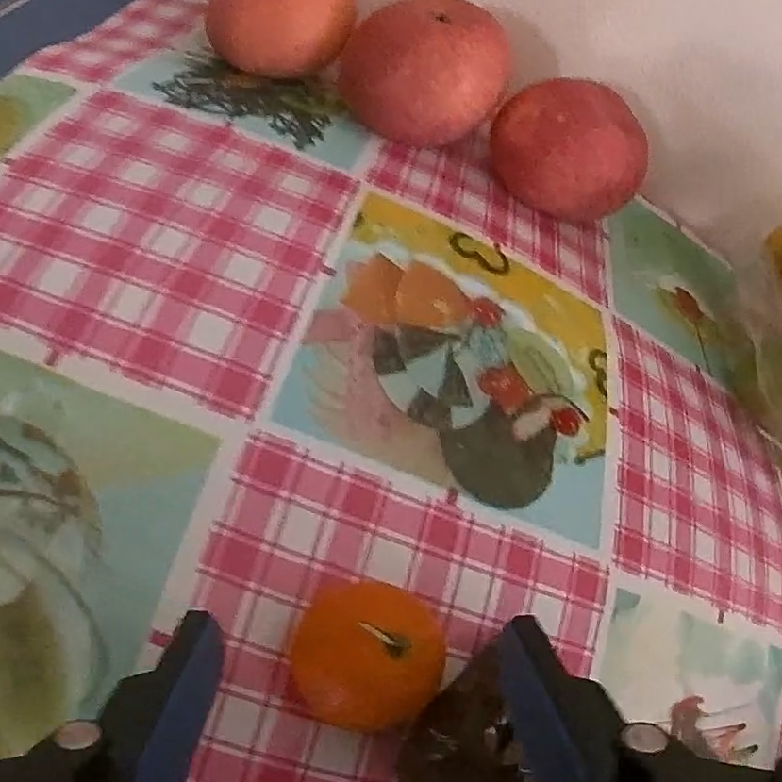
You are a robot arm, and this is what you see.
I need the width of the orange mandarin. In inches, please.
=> 1.4
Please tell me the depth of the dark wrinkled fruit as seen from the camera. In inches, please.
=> 4.5
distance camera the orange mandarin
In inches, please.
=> 4.7
